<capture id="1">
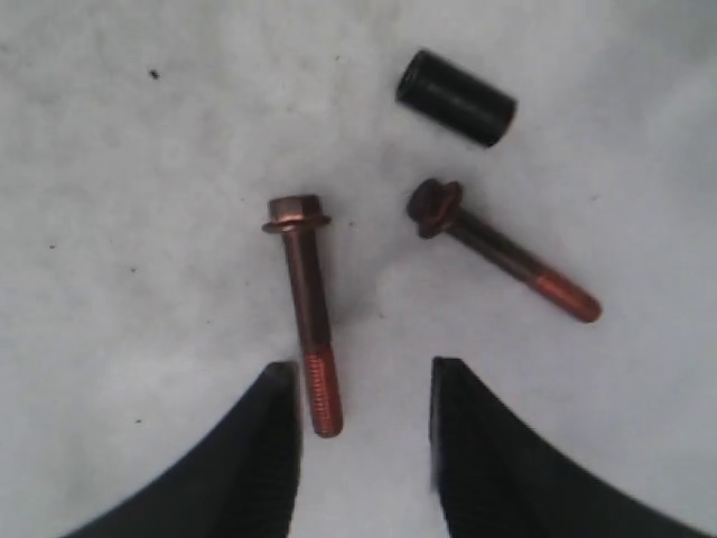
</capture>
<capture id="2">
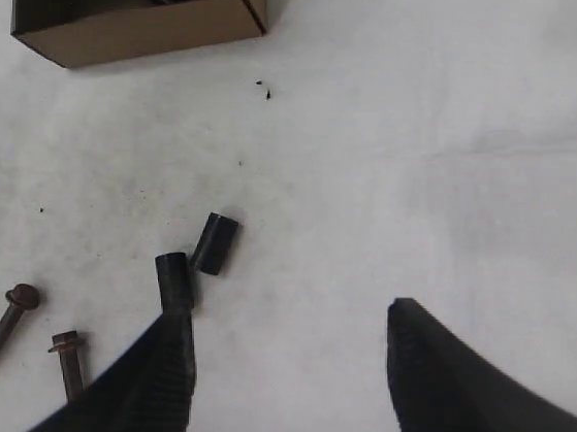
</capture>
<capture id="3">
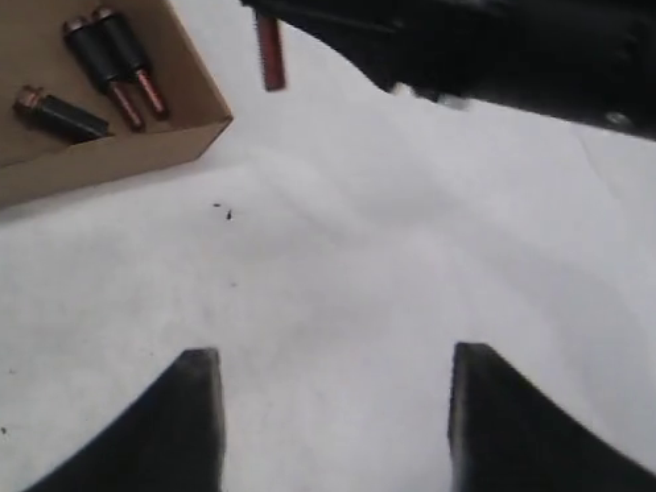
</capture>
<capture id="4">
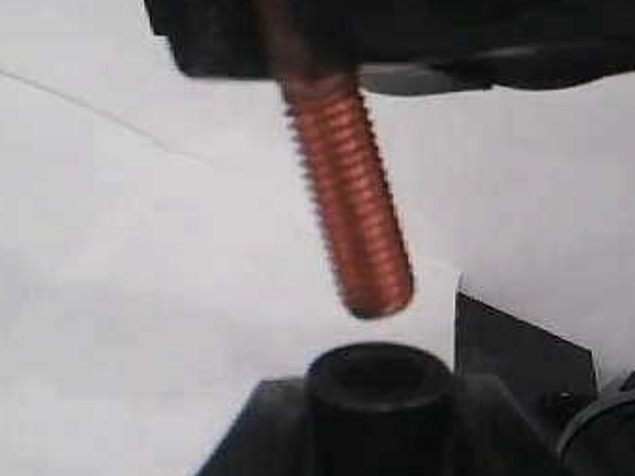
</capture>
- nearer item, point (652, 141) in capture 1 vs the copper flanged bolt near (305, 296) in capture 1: the copper flanged bolt near (305, 296) in capture 1
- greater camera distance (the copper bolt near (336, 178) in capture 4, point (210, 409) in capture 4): point (210, 409) in capture 4
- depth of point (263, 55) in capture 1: 15.6 cm
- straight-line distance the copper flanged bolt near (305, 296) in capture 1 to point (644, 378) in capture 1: 11.7 cm
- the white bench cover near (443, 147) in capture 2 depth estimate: 28.2 cm
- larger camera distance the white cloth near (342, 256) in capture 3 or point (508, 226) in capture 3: point (508, 226) in capture 3
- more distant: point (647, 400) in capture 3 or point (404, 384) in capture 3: point (647, 400) in capture 3
